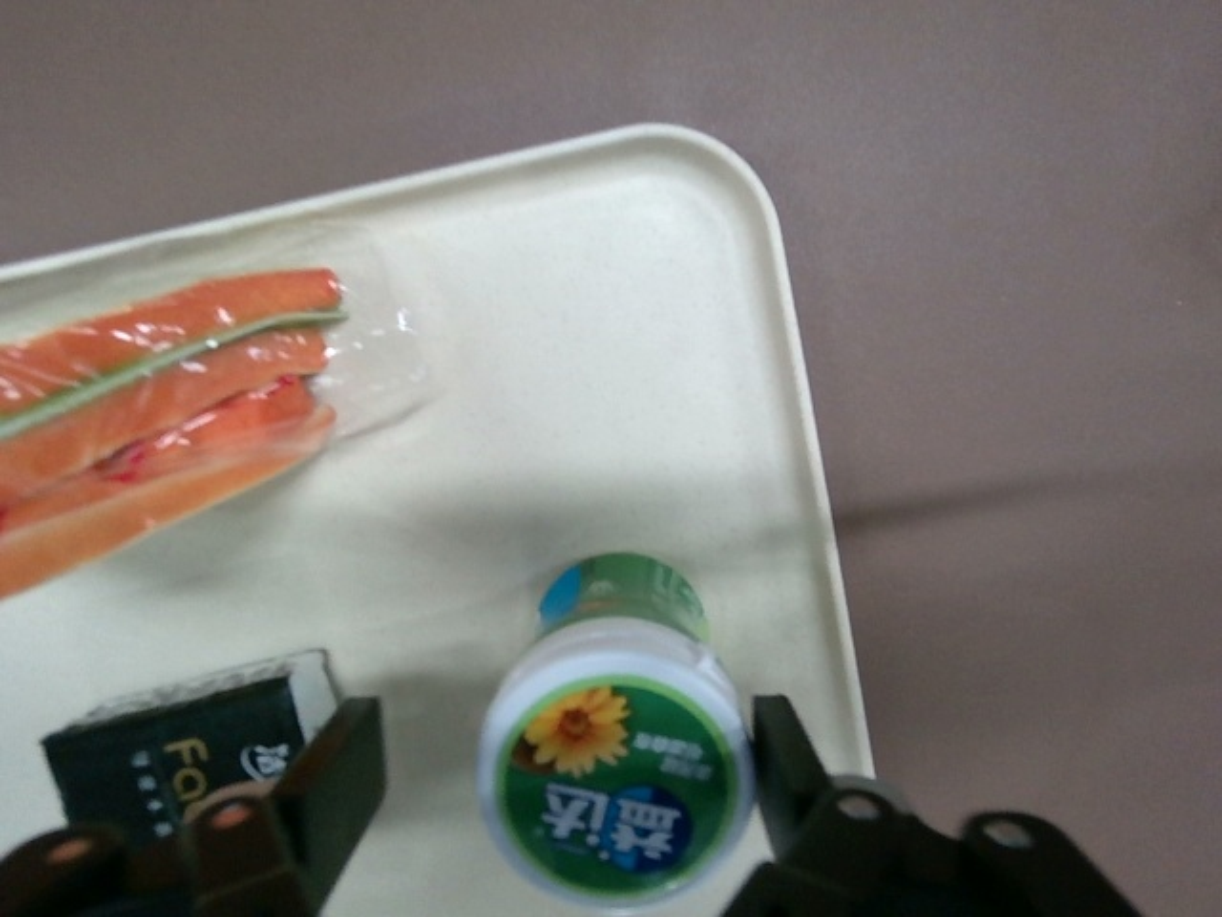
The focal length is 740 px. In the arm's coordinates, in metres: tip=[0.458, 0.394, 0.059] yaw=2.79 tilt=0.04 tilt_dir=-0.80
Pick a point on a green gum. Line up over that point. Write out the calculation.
Green gum: pixel (615, 776)
Going straight down, the gripper lands at: (573, 712)
Offset right in the image ≈ 0.010 m
Offset up in the image ≈ -0.004 m
Image right, in the arm's axes = (cos(yaw), sin(yaw)) = (cos(2.79), sin(2.79)) = (-0.939, 0.344)
Image up, in the arm's axes = (-sin(yaw), cos(yaw)) = (-0.344, -0.939)
Move = offset right * image right + offset up * image up = 0.010 * (-0.939, 0.344) + (-0.004) * (-0.344, -0.939) = (-0.008, 0.007) m
Target = tip + move = (0.458, 0.394) + (-0.008, 0.007) = (0.450, 0.401) m
Length of the move = sqrt((-0.008)^2 + 0.007^2) = 0.011 m
Lined up already (within 0.02 m)? 0.011 < 0.02, so yes
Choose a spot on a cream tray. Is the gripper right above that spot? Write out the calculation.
Cream tray: pixel (631, 344)
Going straight down, the gripper lands at: (573, 712)
Offset right in the image ≈ 0.013 m
Offset up in the image ≈ 0.079 m
Image right, in the arm's axes = (cos(yaw), sin(yaw)) = (cos(2.79), sin(2.79)) = (-0.939, 0.344)
Image up, in the arm's axes = (-sin(yaw), cos(yaw)) = (-0.344, -0.939)
Move = offset right * image right + offset up * image up = 0.013 * (-0.939, 0.344) + 0.079 * (-0.344, -0.939) = (-0.039, -0.070) m
Target = tip + move = (0.458, 0.394) + (-0.039, -0.070) = (0.419, 0.324) m
Length of the move = sqrt((-0.039)^2 + (-0.070)^2) = 0.080 m
Lined up (within 0.02 m)? 0.080 >= 0.02, so no
